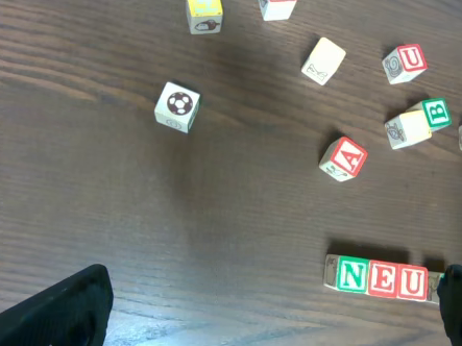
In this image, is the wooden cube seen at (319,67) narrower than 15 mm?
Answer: Nope
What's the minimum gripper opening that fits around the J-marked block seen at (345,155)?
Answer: 36 mm
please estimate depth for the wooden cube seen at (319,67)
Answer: 339 mm
